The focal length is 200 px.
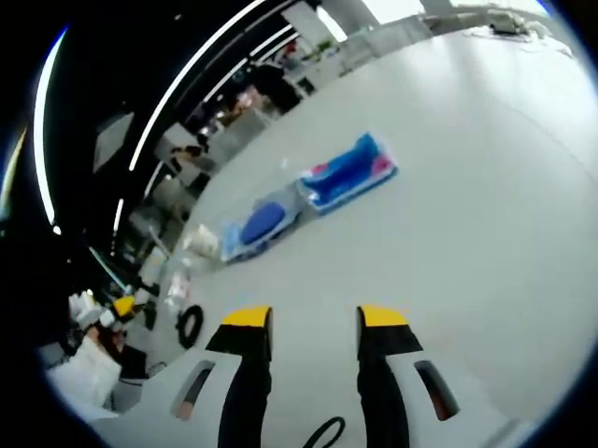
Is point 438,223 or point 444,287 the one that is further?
point 438,223

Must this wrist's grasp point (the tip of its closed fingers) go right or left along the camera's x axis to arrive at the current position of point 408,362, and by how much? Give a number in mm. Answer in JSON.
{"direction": "right", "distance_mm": 26}

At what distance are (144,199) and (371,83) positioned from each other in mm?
5284

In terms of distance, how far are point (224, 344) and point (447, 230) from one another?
0.620 feet

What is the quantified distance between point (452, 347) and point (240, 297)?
285mm

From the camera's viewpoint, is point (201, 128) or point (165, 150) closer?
point (201, 128)

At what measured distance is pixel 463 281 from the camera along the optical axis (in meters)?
0.118

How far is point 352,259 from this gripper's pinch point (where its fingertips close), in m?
0.084

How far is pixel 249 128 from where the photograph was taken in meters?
1.056

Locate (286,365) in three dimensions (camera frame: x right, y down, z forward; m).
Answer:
(-0.025, 0.155, 0.167)

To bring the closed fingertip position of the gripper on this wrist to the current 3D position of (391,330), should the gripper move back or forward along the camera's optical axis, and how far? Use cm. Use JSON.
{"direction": "back", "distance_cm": 5.1}

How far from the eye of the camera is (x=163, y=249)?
1420 millimetres

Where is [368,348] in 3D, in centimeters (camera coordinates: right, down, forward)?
(2.5, 5.5, 6.8)

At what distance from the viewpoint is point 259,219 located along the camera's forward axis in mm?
357

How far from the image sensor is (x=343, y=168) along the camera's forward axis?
27.1 cm

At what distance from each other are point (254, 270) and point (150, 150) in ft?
16.850

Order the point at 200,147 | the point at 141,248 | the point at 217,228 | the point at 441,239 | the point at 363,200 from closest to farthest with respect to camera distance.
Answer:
the point at 441,239, the point at 363,200, the point at 217,228, the point at 200,147, the point at 141,248

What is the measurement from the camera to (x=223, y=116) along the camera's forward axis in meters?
2.088

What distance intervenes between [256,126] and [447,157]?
1.090 m

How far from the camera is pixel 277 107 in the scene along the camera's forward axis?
2449 millimetres

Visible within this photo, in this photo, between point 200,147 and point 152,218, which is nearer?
point 200,147

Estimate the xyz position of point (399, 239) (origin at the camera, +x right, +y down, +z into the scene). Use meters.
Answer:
(0.089, 0.020, 0.181)

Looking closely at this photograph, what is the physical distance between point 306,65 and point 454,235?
185.34 inches

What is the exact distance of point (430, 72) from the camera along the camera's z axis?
332 mm

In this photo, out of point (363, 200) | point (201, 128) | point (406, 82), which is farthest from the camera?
point (201, 128)

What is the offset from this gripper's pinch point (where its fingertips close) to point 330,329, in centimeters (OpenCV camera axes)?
(0.8, 5.1, 4.0)

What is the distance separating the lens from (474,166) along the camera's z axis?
0.160 metres
